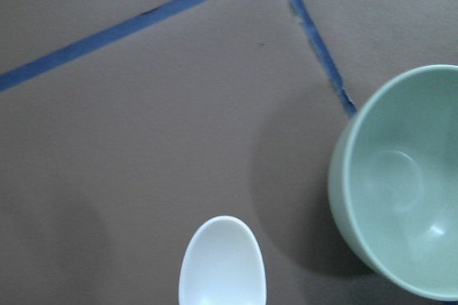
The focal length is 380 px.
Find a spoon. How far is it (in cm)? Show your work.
Location: (222, 294)
Opposite edges: (179, 303), (265, 303)
Span in the image = 265 - 179 = 86 px
True span ≈ 3.4 cm
Depth = focal length × true span / span in the image = 380 × 3.4 / 86 = 15.0 cm
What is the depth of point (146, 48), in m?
0.252
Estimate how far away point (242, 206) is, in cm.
25.3
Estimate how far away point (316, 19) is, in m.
0.273
